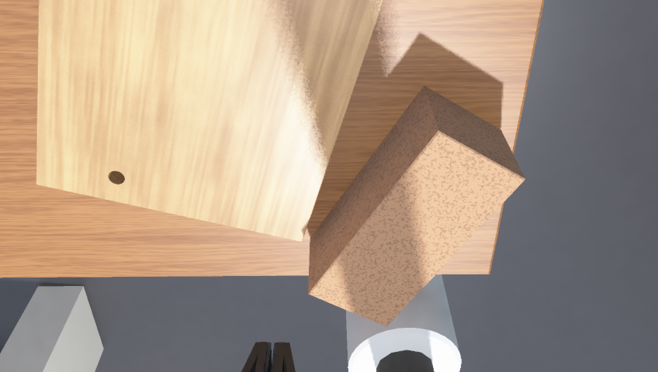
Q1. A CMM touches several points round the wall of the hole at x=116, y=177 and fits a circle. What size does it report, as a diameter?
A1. 0.4 inches

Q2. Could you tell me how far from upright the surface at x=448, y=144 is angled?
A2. 90 degrees

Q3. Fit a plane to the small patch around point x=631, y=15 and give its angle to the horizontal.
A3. 0 degrees

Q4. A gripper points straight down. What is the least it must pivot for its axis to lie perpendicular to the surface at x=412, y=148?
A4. 90 degrees

